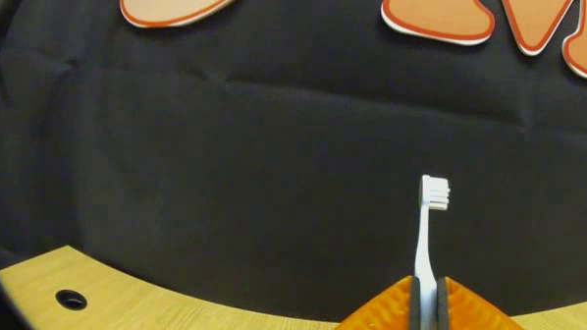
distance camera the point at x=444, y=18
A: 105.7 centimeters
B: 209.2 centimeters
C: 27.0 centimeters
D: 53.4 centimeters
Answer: C
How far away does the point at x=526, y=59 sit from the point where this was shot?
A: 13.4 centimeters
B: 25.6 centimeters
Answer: B
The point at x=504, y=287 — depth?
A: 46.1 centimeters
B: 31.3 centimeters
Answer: B
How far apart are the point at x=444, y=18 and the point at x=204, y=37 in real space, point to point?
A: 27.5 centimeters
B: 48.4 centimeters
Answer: A
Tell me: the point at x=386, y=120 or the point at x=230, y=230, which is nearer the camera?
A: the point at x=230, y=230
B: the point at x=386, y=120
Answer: B
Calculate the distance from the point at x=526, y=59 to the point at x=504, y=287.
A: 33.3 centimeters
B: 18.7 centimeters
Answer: A
